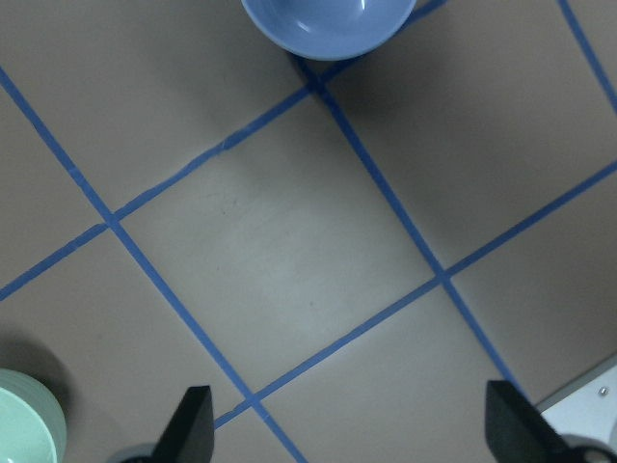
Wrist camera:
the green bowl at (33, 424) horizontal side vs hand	Left
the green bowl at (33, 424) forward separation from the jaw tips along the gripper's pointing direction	24.8 cm
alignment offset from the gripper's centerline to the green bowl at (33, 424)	27.7 cm to the left; 15.2 cm down
